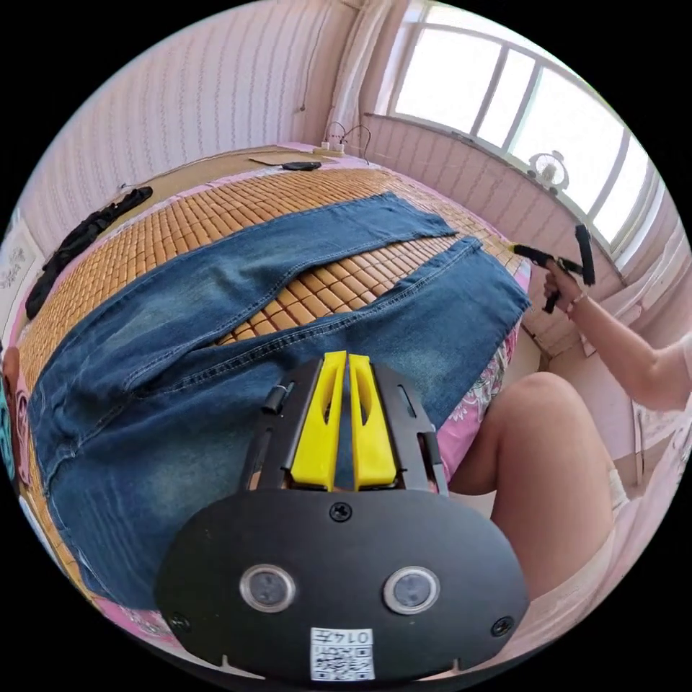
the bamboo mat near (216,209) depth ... 0.392m
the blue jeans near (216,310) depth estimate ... 0.244m
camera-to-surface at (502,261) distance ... 0.537m
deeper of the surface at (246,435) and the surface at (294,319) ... the surface at (294,319)
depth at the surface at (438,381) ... 0.245m
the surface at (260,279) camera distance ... 0.284m
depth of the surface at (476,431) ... 0.256m
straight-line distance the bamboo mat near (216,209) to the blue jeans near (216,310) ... 0.396m
